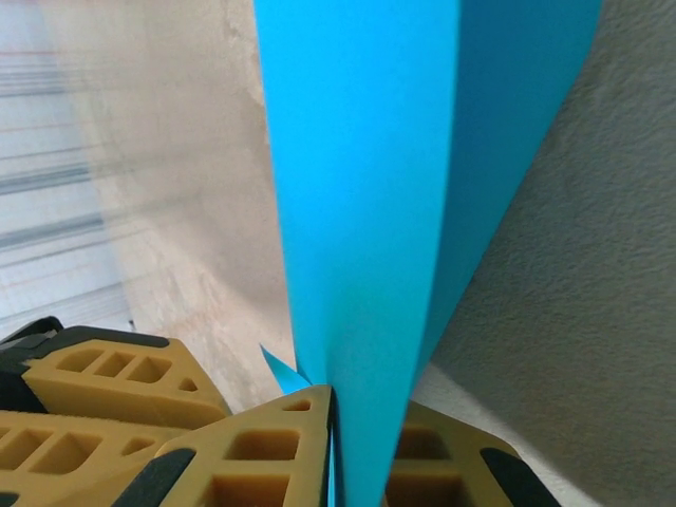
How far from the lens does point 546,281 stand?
7.0cm

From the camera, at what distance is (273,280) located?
162mm

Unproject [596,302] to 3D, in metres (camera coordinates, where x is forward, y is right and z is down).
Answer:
(0.065, 0.041, 0.008)

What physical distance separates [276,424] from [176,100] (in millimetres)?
166

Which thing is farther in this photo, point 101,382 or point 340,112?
point 101,382

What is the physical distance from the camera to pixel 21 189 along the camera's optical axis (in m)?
0.529

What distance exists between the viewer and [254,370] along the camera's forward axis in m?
0.215

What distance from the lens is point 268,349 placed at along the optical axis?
189mm

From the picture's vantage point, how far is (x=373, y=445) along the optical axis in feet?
0.209

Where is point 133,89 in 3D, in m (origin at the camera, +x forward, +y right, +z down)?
(0.245, -0.120, -0.096)

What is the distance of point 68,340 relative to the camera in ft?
0.438

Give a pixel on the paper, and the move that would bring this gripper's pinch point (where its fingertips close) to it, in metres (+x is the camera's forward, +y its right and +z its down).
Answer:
[359, 158], offset (-0.014, 0.004, -0.052)

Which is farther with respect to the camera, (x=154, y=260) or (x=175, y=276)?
(x=154, y=260)

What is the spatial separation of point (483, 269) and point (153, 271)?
342mm

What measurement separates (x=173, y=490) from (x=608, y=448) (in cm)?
7.0

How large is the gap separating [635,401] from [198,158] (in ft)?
0.587

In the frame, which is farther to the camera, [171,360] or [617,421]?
[171,360]

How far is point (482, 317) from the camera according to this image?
0.084m
